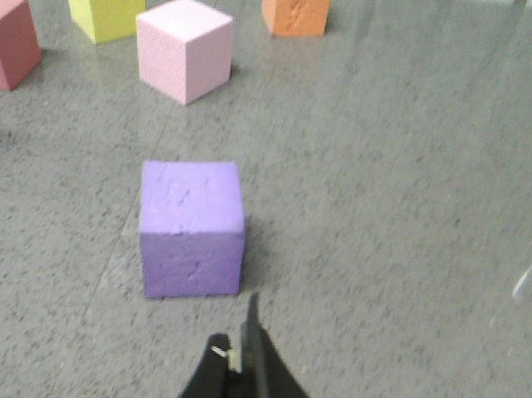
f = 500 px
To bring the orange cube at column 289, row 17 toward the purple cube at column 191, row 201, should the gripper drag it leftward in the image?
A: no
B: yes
B: yes

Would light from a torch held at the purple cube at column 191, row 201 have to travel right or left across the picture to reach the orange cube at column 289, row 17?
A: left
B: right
B: right

